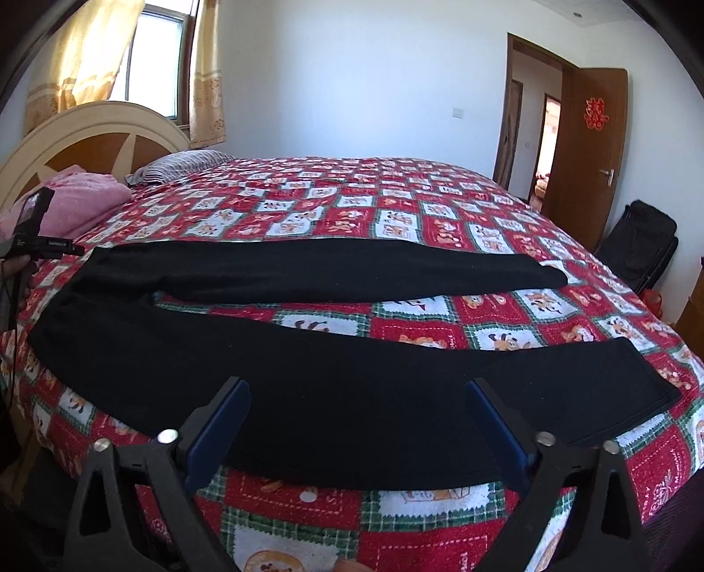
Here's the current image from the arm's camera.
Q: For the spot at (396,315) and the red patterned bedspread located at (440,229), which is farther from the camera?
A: red patterned bedspread located at (440,229)
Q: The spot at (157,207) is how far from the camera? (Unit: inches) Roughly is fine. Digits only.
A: 24
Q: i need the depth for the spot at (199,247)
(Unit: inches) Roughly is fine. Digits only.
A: 14
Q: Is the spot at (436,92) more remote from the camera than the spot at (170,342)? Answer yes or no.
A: Yes
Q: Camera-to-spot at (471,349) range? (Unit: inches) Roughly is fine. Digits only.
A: 9
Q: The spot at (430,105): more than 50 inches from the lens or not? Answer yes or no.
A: Yes
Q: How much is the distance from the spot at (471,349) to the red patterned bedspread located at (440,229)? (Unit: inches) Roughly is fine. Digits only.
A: 13
